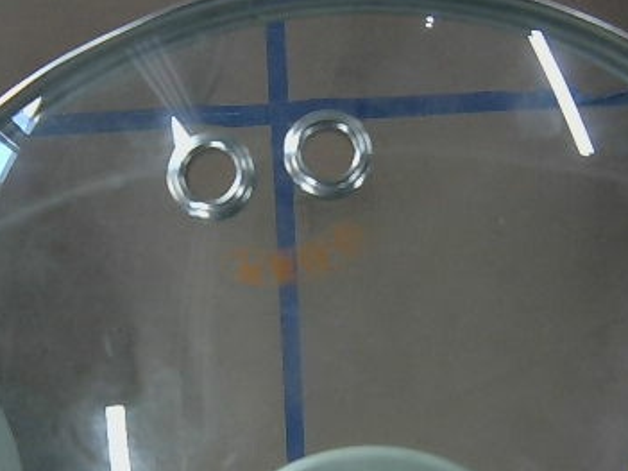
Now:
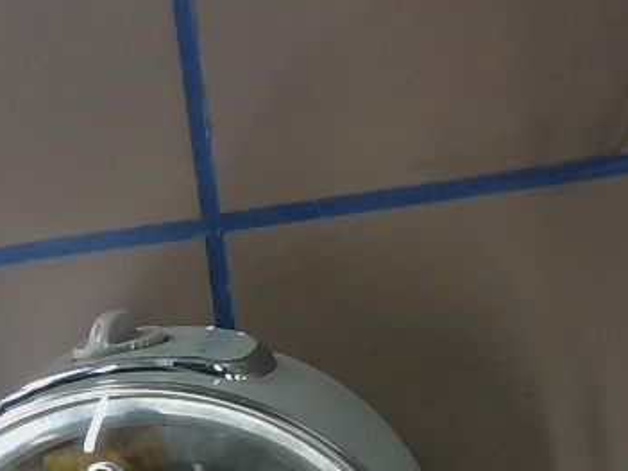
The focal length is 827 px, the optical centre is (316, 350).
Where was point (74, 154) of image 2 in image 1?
out of view
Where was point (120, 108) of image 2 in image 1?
out of view
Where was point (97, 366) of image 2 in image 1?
out of view
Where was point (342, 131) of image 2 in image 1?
out of view
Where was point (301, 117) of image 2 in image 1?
out of view
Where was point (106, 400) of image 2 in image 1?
out of view
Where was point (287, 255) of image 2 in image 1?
out of view
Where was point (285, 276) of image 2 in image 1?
out of view
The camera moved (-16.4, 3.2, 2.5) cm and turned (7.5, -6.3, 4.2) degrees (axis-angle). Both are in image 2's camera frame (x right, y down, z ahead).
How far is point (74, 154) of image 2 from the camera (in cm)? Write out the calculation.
In image 1: out of view, so can't triangulate
Estimated depth: about 41.5 cm
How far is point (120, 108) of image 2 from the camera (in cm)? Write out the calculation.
In image 1: out of view, so can't triangulate
Estimated depth: about 41.1 cm
